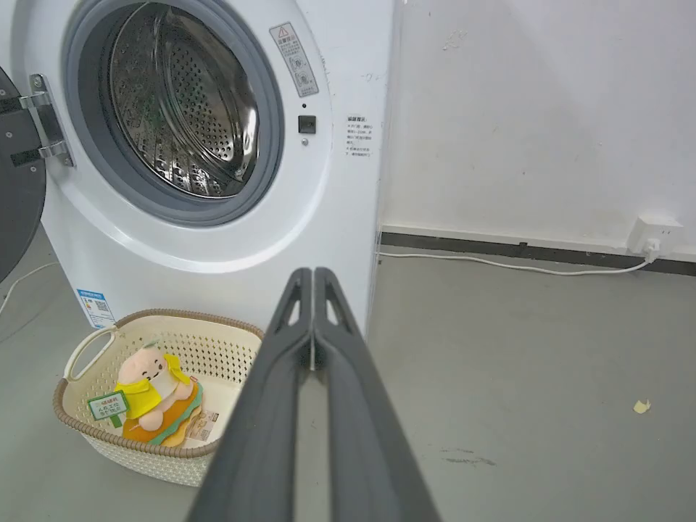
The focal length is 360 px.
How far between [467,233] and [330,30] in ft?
2.573

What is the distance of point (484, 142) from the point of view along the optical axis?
91.9cm

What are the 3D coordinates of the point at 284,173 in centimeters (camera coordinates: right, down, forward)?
(-8.8, -12.2, 48.4)

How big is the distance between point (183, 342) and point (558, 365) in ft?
2.443

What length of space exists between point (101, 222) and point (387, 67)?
0.526 meters

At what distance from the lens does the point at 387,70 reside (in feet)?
1.258

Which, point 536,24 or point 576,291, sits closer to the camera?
point 536,24

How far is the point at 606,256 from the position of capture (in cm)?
102.7

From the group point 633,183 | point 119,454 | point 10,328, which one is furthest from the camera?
point 633,183

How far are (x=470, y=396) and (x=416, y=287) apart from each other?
0.332m

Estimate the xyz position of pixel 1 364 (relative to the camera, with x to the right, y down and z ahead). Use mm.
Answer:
(-755, 229, 675)

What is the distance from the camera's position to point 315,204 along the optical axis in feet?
1.591

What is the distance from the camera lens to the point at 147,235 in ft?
1.906

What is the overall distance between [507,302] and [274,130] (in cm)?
72.5

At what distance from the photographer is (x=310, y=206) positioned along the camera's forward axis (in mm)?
495

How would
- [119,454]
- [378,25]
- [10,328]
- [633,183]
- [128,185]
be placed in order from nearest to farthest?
[378,25] < [119,454] < [128,185] < [10,328] < [633,183]

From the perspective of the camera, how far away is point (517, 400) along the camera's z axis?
689 millimetres

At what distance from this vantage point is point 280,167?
0.481 meters

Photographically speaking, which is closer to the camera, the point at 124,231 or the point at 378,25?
the point at 378,25

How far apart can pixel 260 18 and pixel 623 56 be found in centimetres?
80.0

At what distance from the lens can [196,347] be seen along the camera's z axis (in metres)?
0.640

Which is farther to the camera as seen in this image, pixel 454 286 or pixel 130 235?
pixel 454 286

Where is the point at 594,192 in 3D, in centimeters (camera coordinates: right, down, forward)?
(61.4, -17.2, 95.0)
